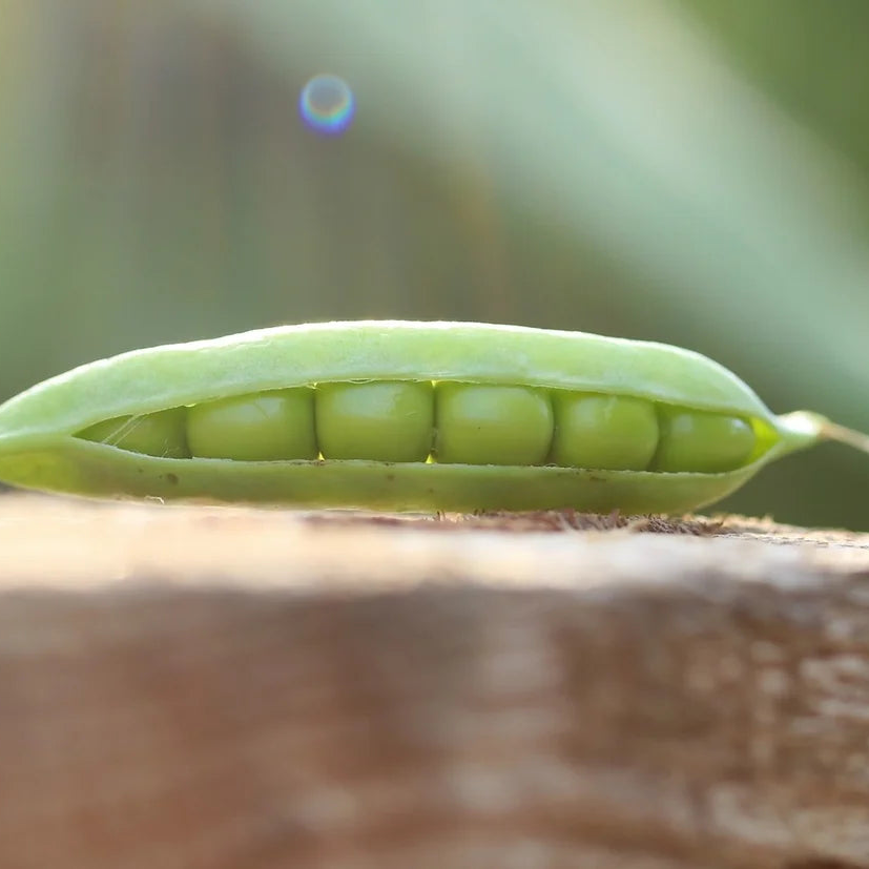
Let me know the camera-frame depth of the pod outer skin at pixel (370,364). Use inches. 4.8 inches
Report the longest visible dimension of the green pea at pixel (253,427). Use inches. 0.4 inches
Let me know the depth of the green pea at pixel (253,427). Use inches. 4.9 inches
